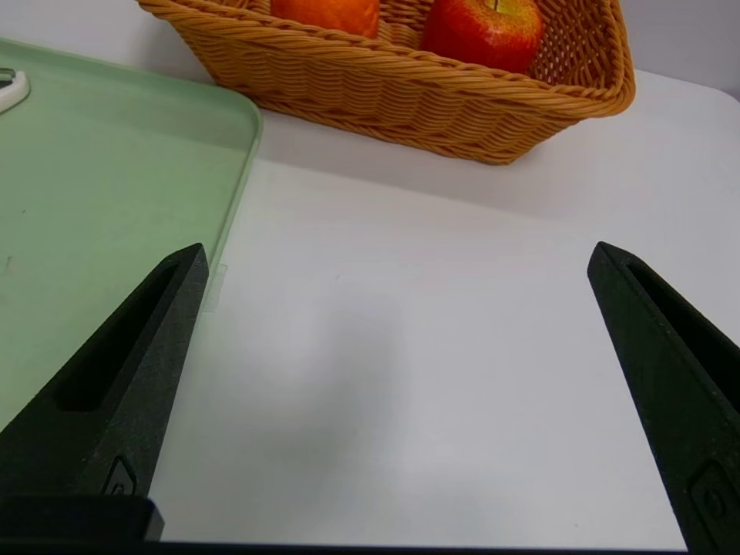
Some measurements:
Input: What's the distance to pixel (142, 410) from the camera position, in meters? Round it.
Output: 0.08
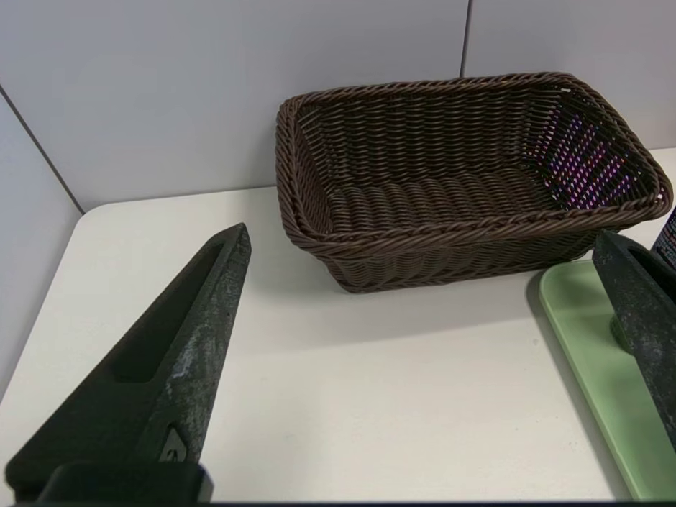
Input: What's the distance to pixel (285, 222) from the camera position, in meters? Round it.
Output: 0.33
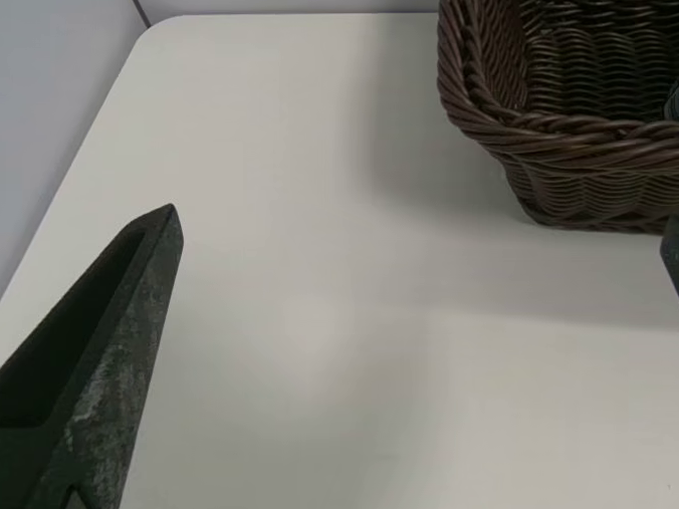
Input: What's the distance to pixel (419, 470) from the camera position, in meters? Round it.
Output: 0.26
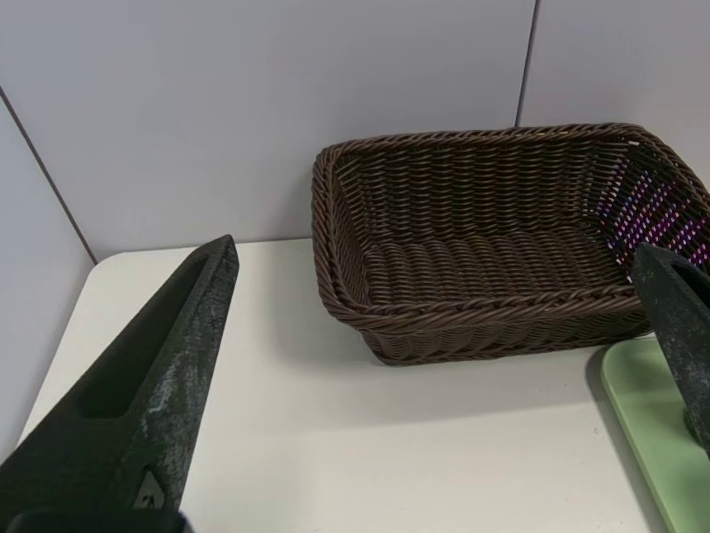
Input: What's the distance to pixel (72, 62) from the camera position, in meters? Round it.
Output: 0.40
